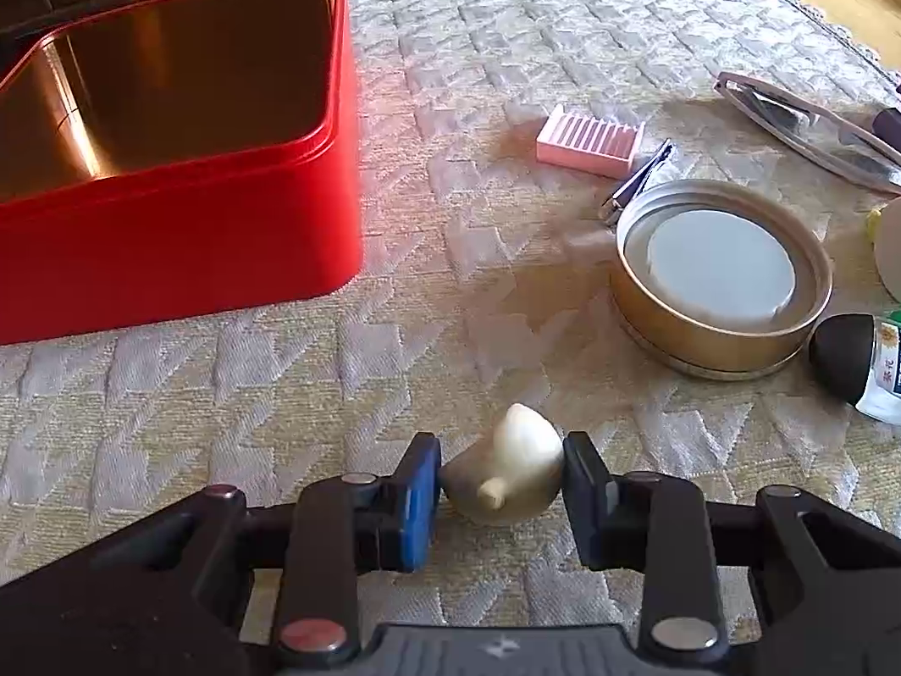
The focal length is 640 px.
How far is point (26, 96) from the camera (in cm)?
25.0
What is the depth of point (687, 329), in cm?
18.0
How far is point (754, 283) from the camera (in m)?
0.197
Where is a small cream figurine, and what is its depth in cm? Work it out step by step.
Location: (503, 478)
Edges: (465, 514), (557, 431)
Size in the image = √((557 - 465)² + (514 - 431)²) = 124 px
True size ≈ 2.7 cm
Distance = focal length · true size / size in the image = 640 · 2.7 / 124 = 13.9 cm
